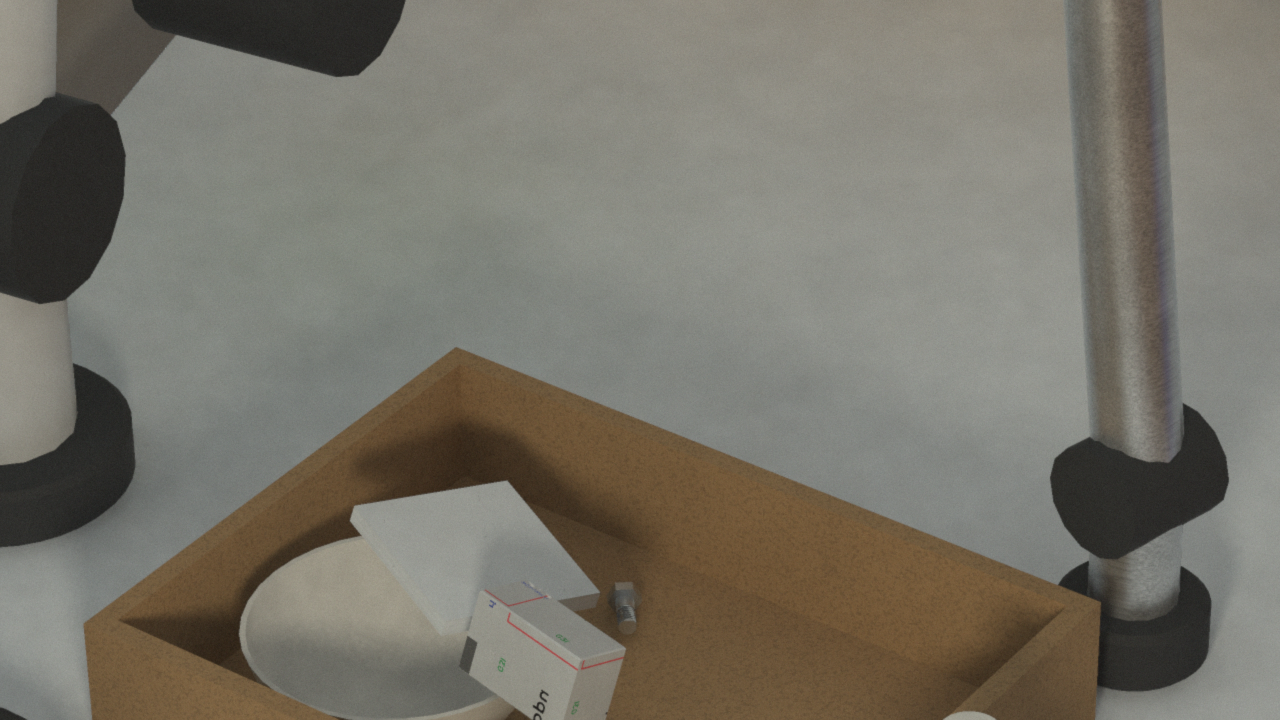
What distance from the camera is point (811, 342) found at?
2762mm

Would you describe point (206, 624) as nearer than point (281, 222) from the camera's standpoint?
Yes

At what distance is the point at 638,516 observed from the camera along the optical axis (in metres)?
2.584

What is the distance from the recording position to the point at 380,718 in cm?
238.8

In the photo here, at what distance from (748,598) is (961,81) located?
21.60 inches

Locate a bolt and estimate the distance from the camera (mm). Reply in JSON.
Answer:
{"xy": [625, 605], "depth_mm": 2532}

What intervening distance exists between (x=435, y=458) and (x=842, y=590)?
0.245 meters

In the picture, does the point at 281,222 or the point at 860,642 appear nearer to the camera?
the point at 860,642

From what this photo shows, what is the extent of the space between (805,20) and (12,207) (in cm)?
72.5

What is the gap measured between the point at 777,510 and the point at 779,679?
0.286 feet

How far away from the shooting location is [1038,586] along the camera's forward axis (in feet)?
8.007

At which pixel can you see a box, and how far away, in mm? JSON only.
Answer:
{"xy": [540, 655], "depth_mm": 2365}

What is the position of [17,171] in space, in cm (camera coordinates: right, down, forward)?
(-31.4, -9.5, 248.9)

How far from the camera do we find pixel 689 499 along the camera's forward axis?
255.5 cm

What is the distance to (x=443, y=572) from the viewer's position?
2.444 metres

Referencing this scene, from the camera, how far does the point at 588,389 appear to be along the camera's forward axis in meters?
2.725

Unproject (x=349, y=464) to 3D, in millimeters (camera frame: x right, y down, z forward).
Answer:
(-150, 54, 2555)

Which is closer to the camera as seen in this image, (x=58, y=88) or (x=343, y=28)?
(x=343, y=28)

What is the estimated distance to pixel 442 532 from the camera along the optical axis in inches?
97.29
